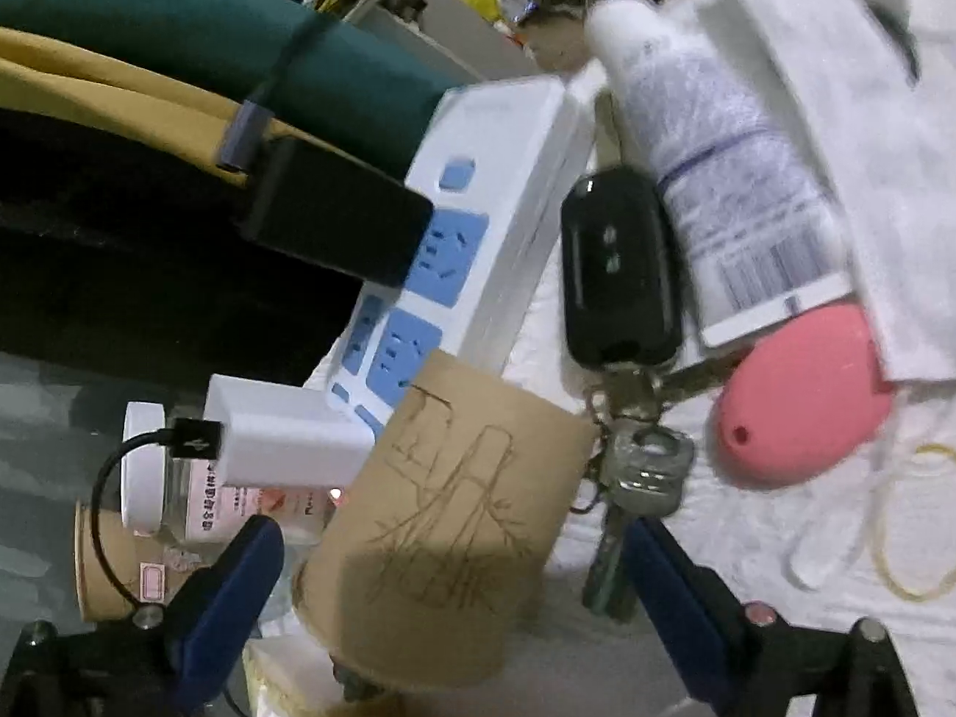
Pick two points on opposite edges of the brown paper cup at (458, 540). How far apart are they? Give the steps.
True size ≈ 5.8 cm
Opposite edges: (348, 488), (539, 579)
Apparent size = sqrt((539 - 348)^2 + (579 - 488)^2) = 212 px
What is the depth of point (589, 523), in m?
0.133
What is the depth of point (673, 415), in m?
0.118
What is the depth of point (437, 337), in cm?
15.5
